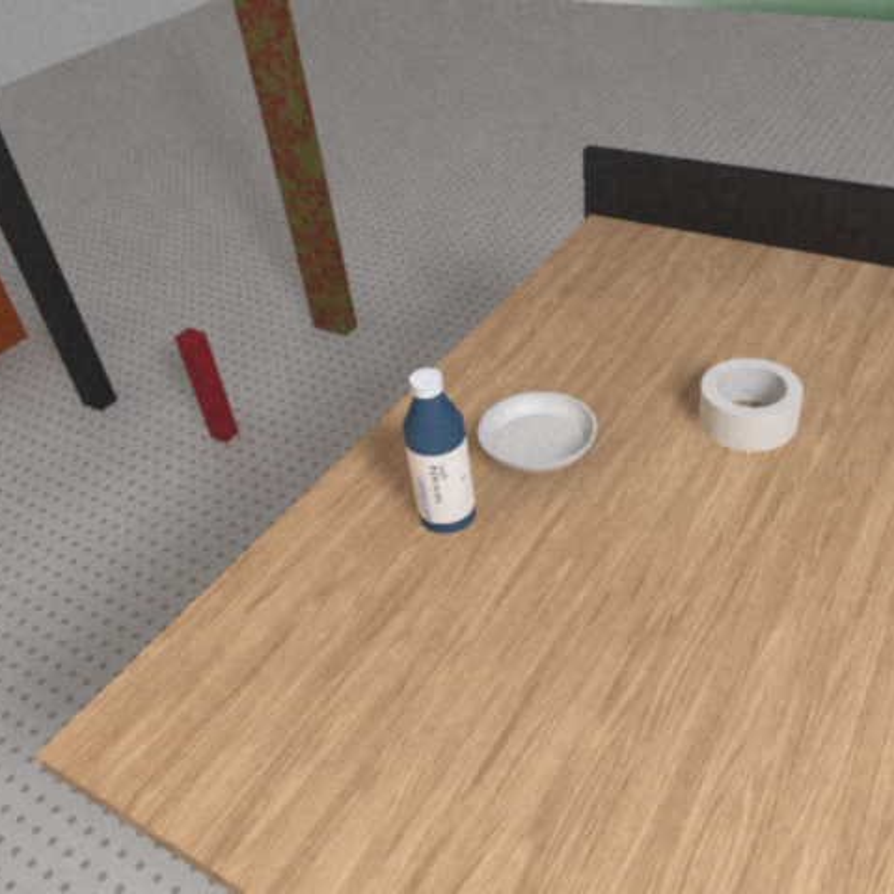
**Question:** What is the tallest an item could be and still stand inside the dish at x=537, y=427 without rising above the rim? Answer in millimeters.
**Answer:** 20

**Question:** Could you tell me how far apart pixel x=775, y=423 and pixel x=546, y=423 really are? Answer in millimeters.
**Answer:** 253

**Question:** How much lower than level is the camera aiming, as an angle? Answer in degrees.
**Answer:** 39

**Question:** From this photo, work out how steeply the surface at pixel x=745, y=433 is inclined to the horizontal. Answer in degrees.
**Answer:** 90

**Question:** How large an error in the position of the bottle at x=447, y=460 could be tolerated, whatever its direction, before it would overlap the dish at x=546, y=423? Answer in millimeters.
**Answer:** 46

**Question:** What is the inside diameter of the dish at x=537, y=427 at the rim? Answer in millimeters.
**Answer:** 125

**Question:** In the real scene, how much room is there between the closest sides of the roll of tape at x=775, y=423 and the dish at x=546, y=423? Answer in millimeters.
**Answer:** 119

